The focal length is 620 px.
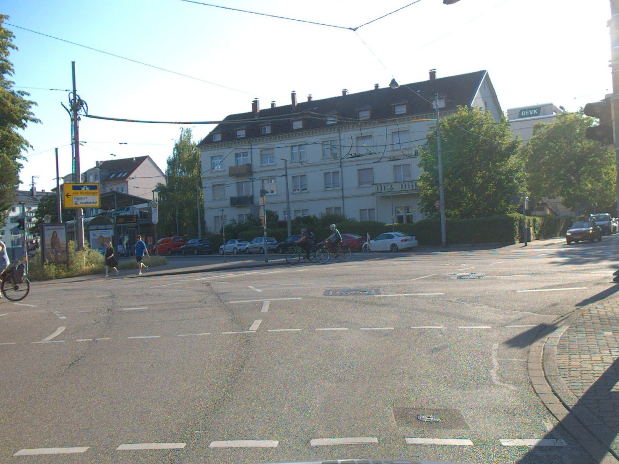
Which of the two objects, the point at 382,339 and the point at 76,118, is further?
the point at 76,118

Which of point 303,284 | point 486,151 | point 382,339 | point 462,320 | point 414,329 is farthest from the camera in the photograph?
point 486,151

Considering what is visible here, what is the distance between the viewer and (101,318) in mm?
11961

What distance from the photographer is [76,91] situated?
33.2 m

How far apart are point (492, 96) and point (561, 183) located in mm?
15180

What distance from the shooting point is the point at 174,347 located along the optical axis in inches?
336

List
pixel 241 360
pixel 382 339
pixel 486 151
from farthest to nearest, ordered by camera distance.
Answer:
pixel 486 151 → pixel 382 339 → pixel 241 360

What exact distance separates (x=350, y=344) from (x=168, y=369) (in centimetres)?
233

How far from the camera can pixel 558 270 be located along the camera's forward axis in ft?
57.3

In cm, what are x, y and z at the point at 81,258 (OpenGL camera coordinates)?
(-1155, -125, -3224)

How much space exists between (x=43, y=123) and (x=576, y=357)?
3202cm

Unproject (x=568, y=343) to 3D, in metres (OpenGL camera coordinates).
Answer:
(3.23, -1.33, -7.67)

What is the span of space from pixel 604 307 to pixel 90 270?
27.6 metres

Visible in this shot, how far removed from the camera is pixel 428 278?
16.5 m

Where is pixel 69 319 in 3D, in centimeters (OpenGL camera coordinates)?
(-456, -158, -1210)

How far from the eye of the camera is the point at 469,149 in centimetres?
4789

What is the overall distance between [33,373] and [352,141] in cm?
6507

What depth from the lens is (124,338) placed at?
9.51 m

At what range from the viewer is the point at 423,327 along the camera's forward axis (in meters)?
9.21

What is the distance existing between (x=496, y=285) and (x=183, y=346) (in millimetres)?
8504

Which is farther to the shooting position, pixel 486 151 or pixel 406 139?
pixel 406 139

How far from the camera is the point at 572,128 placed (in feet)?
245

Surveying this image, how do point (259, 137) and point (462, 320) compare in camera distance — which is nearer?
point (462, 320)
